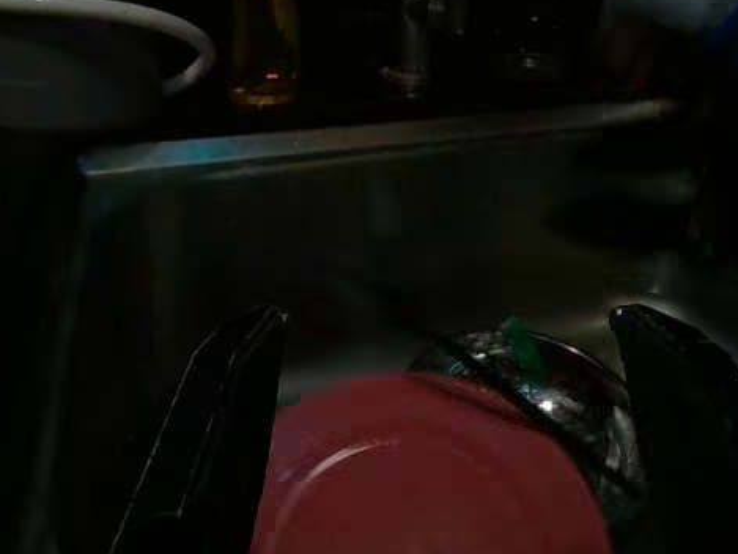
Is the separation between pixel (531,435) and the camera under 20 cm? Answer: no
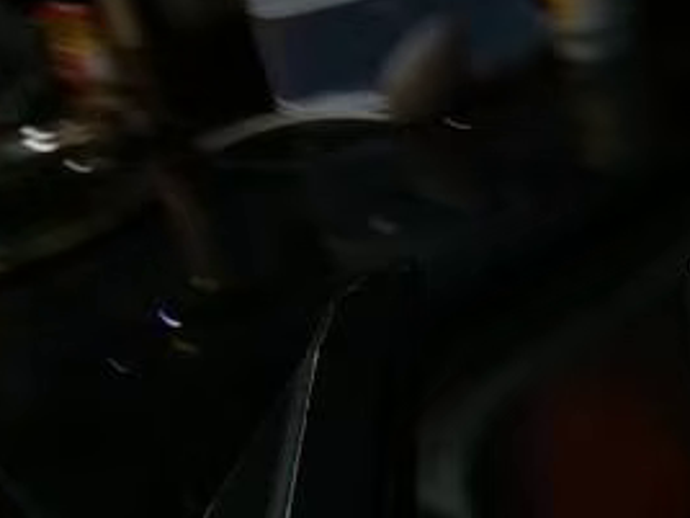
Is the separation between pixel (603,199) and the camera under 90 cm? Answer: yes
